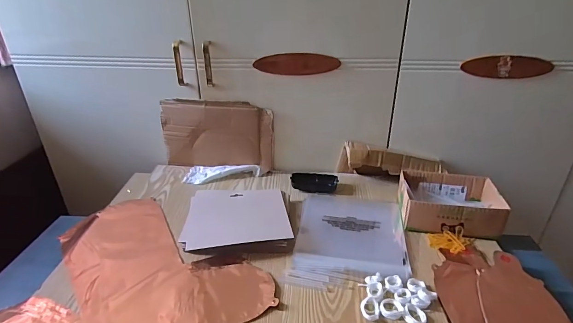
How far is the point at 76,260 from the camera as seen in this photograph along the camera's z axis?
24.95 inches

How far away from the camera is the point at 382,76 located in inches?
31.63

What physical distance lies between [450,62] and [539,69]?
19.2 centimetres

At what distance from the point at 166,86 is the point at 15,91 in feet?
1.472

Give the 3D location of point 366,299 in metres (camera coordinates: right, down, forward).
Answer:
(0.126, 0.217, 0.542)

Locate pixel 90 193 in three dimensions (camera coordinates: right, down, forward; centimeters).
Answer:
(-64.2, 10.3, 112.3)

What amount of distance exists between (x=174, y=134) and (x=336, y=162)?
430 millimetres

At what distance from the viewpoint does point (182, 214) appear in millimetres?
744

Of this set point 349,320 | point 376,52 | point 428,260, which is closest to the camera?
point 349,320

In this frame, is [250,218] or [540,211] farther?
[540,211]

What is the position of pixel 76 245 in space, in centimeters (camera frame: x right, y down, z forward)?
(-41.4, 16.5, 67.6)

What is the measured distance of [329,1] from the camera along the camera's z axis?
74.2 cm

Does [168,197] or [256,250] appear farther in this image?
[168,197]

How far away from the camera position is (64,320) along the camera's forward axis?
1.686 ft

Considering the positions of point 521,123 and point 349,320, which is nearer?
point 349,320

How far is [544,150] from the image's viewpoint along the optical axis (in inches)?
33.80

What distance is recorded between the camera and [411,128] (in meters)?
0.855

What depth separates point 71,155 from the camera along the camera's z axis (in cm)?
106.9

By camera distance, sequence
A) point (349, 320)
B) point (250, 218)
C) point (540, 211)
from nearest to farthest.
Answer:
point (349, 320), point (250, 218), point (540, 211)

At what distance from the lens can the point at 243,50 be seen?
79.2 cm

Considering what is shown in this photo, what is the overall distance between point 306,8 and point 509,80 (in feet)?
1.599

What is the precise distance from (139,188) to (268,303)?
47.7 centimetres

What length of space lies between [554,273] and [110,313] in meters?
0.743
